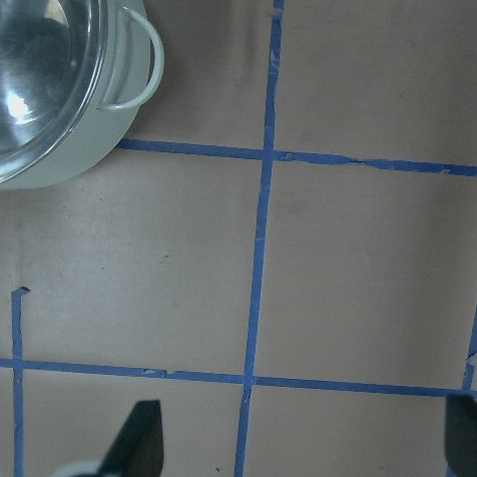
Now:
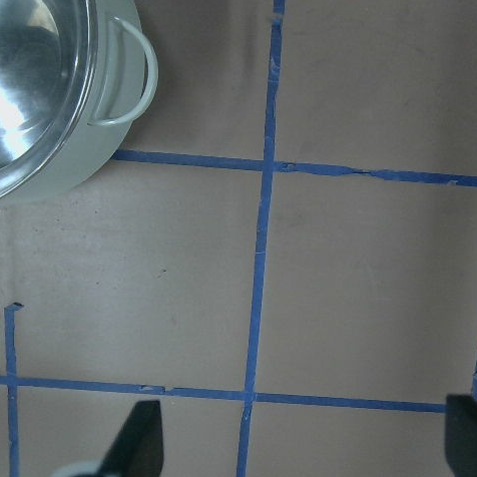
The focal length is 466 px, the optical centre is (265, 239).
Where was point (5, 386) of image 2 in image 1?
[11, 369]
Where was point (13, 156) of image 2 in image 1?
[22, 142]
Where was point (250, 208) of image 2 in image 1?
[250, 196]
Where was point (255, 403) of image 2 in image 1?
[254, 386]
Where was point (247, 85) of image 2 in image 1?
[247, 77]
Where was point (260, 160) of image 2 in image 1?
[260, 149]
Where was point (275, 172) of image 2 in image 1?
[274, 161]
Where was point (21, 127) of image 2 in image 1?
[30, 115]
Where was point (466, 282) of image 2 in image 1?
[459, 268]
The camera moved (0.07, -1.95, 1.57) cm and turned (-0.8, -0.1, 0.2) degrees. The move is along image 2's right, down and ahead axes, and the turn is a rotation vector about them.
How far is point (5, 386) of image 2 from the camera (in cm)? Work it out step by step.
Match in image 1: (11, 369)
Lens distortion: small
Corrected for the turn = (11, 369) rotated by (0.8, 0.1, -0.2) degrees = (13, 363)
Shift in y = 363 - 386 = -23 px
Pixels from centre = 363 - 239 = 124 px
Depth = (focal length * move down - pixels from centre * move ahead) / shift = (466 * (-1.95) - 124 * 1.57) / (-23) = (-908.7 - 194.68) / (-23) = -1103.38 / (-23) = 48.0 cm
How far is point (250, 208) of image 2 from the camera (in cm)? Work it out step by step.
Match in image 1: (250, 196)
Lens distortion: small
Corrected for the turn = (250, 196) rotated by (0.8, 0.1, -0.2) degrees = (251, 189)
Shift in y = 189 - 208 = -19 px
Pixels from centre = 189 - 239 = -50 px
Depth = (focal length * move down - pixels from centre * move ahead) / shift = (466 * (-1.95) - (-50) * 1.57) / (-19) = (-908.7 - (-78.5)) / (-19) = -830.2 / (-19) = 43.7 cm
